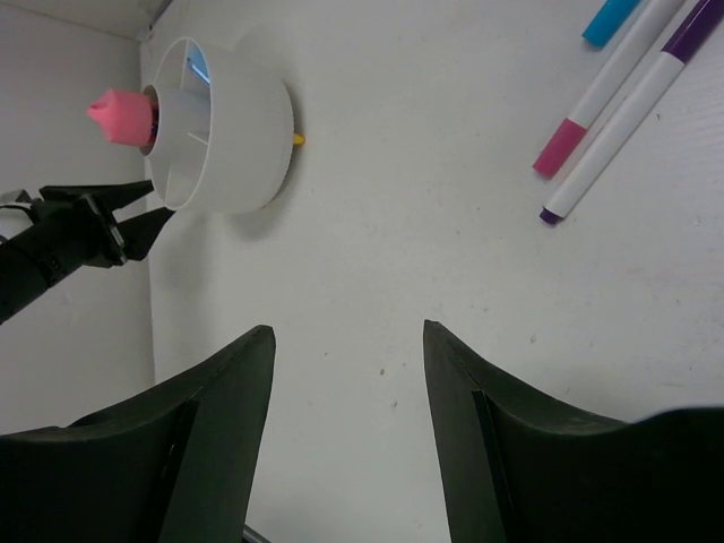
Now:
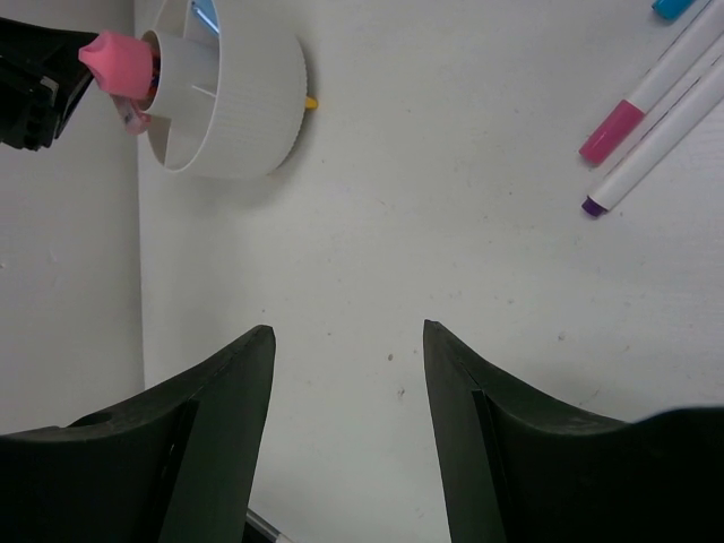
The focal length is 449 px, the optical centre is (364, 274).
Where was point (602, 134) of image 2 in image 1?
[550, 149]
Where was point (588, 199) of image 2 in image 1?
[544, 209]
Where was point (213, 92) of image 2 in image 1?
[206, 138]
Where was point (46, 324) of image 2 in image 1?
[63, 362]
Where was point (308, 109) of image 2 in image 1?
[296, 145]
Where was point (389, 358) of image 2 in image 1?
[381, 372]
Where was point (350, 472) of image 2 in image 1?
[352, 488]
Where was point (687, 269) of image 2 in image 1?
[636, 267]
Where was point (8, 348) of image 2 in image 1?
[28, 388]
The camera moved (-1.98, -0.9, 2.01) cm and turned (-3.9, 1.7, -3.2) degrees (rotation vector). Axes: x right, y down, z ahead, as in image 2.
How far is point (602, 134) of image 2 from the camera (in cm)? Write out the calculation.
Same point in image 1: (550, 149)
Lens distortion: small
Without the rotation = (550, 149) rotated by (3.9, -1.7, 3.2) degrees = (546, 128)
Shift in x = 546 - 602 = -56 px
Pixels from centre = 546 - 364 = 182 px
Depth = (focal length * move right - pixels from centre * move ahead) / shift = (449 * (-1.98) - 182 * 2.01) / (-56) = (-889.02 - 365.82) / (-56) = -1254.84 / (-56) = 22.4 cm
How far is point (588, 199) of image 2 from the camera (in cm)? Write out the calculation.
Same point in image 1: (544, 209)
Lens distortion: small
Without the rotation = (544, 209) rotated by (3.9, -1.7, 3.2) degrees = (535, 188)
Shift in x = 535 - 588 = -53 px
Pixels from centre = 535 - 364 = 171 px
Depth = (focal length * move right - pixels from centre * move ahead) / shift = (449 * (-1.98) - 171 * 2.01) / (-53) = (-889.02 - 343.71) / (-53) = -1232.73 / (-53) = 23.3 cm
